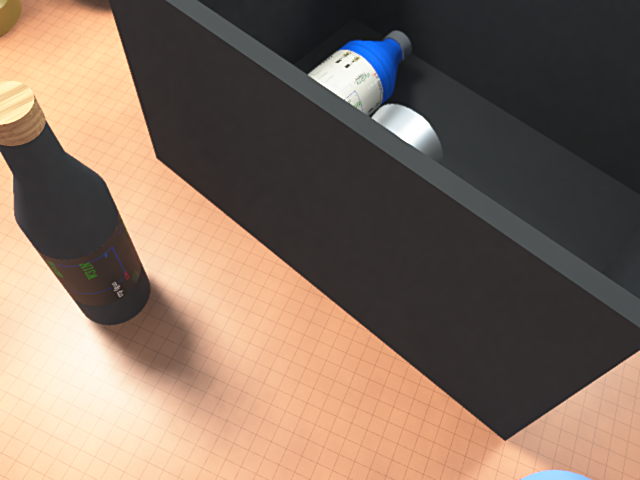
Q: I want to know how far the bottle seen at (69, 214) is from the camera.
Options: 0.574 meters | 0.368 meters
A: 0.368 meters
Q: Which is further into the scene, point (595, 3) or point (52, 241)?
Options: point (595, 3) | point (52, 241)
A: point (595, 3)
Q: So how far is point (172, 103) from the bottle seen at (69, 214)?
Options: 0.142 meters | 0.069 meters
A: 0.142 meters
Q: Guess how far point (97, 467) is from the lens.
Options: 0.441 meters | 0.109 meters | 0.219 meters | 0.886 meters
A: 0.441 meters
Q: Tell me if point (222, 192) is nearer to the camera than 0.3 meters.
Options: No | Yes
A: No
